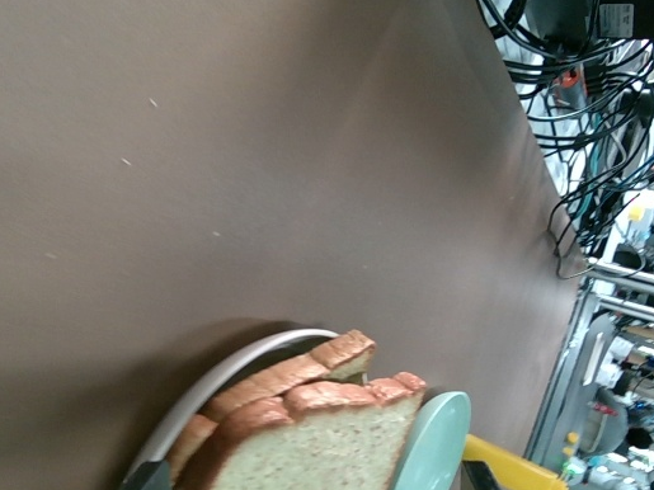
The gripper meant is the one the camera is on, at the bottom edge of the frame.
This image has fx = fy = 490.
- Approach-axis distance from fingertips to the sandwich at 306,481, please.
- 0.071 metres.
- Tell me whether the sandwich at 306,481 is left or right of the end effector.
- Left.
